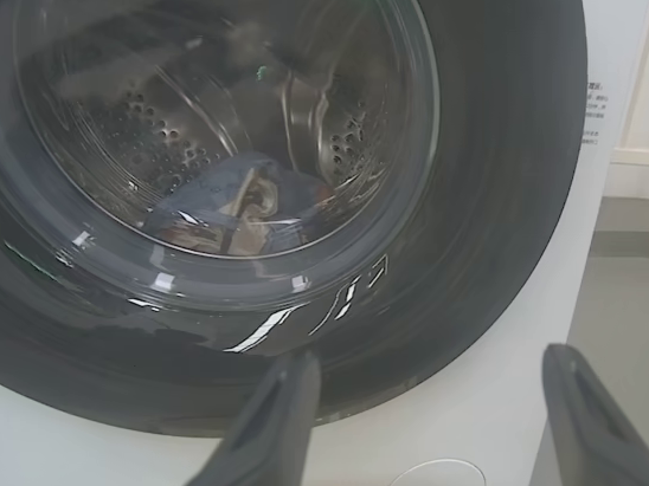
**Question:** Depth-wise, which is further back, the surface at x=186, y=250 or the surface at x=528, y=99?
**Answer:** the surface at x=186, y=250

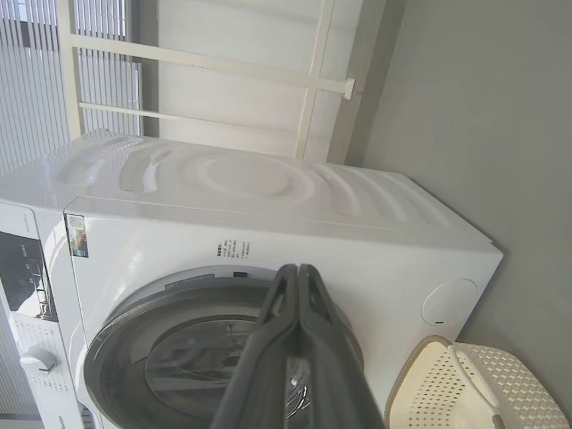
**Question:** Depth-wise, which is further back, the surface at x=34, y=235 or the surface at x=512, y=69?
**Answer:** the surface at x=512, y=69

